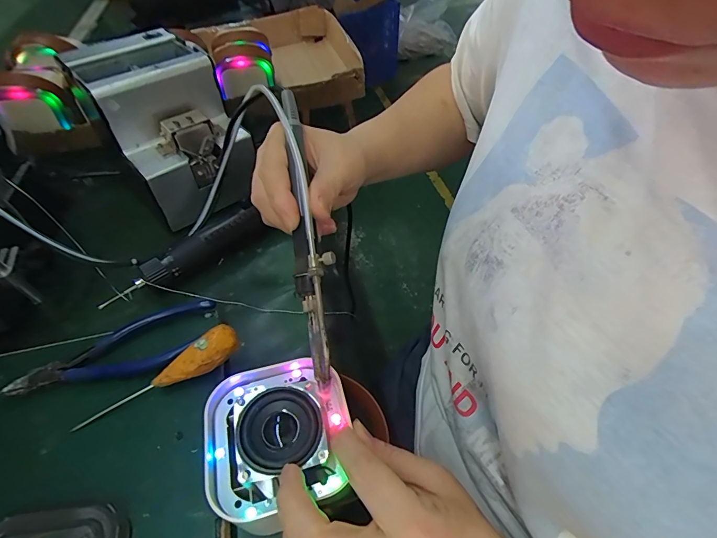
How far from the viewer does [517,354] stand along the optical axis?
0.199 meters

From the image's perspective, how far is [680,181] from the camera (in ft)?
0.500

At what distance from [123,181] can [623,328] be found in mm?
570

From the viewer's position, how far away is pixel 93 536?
0.226 meters

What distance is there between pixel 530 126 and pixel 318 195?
0.442 feet

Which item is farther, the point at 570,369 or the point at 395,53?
the point at 395,53

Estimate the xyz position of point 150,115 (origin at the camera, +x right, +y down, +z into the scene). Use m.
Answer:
(-0.217, -0.161, 0.407)

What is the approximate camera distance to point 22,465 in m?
0.261

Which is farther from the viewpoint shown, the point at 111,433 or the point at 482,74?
the point at 482,74

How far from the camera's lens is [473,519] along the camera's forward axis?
0.697ft

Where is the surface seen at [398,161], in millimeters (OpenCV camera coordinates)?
(39, -105, 382)

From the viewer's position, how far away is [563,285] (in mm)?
188

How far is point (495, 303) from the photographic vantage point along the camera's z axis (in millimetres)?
224

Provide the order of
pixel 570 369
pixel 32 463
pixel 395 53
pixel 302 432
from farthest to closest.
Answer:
pixel 395 53, pixel 32 463, pixel 302 432, pixel 570 369

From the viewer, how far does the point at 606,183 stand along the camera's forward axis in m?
0.184

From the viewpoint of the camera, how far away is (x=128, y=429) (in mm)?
277

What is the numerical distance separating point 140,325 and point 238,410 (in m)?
0.143

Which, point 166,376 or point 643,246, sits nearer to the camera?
point 643,246

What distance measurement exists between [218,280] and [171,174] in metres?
0.119

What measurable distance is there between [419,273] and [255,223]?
978 millimetres

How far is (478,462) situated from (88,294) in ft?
1.252

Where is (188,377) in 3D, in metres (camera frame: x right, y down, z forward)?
(-0.127, 0.081, 0.291)

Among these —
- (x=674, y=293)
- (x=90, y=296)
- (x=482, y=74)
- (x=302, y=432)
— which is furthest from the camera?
(x=90, y=296)
